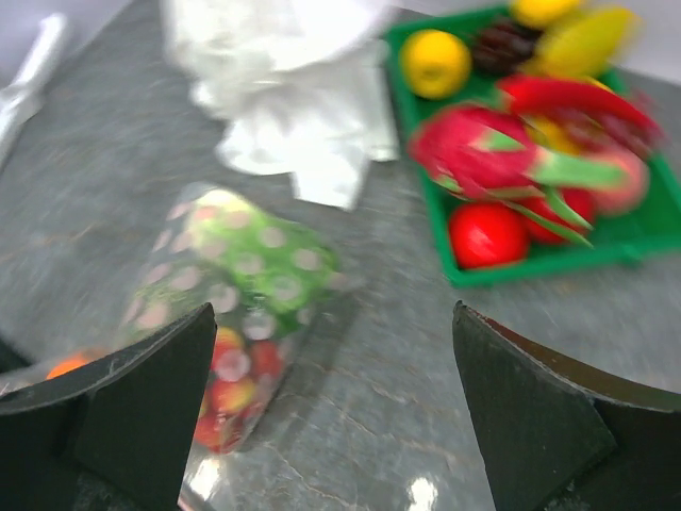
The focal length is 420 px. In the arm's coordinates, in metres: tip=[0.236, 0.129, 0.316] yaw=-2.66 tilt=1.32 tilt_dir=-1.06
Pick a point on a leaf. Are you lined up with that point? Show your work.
Leaf: pixel (554, 199)
Where the gripper would land if lowered vertically: (375, 406)
Offset right in the picture ≈ 0.177 m
Offset up in the picture ≈ 0.165 m
Picture right, in the arm's axes = (cos(yaw), sin(yaw)) = (cos(-2.66), sin(-2.66)) = (-0.886, -0.463)
Picture up, in the arm's axes = (-sin(yaw), cos(yaw)) = (0.463, -0.886)
Move = offset right × picture right + offset up × picture up = 0.177 × (-0.886, -0.463) + 0.165 × (0.463, -0.886) = (-0.080, -0.228) m
New position = tip + move = (0.236, 0.129) + (-0.080, -0.228) = (0.156, -0.099) m
Distance to move = √((-0.080)² + (-0.228)²) = 0.242 m
Lined up (within 0.02 m)? 0.242 ≥ 0.02, so no
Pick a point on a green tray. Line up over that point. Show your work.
Green tray: pixel (661, 212)
Where the gripper would land if lowered vertically: (375, 406)
Offset right in the picture ≈ 0.305 m
Offset up in the picture ≈ 0.177 m
Picture right, in the arm's axes = (cos(yaw), sin(yaw)) = (cos(-2.66), sin(-2.66)) = (-0.886, -0.463)
Picture up, in the arm's axes = (-sin(yaw), cos(yaw)) = (0.463, -0.886)
Move = offset right × picture right + offset up × picture up = 0.305 × (-0.886, -0.463) + 0.177 × (0.463, -0.886) = (-0.188, -0.298) m
New position = tip + move = (0.236, 0.129) + (-0.188, -0.298) = (0.048, -0.169) m
Distance to move = √((-0.188)² + (-0.298)²) = 0.352 m
Lined up already (within 0.02 m)? 0.352 ≥ 0.02, so no
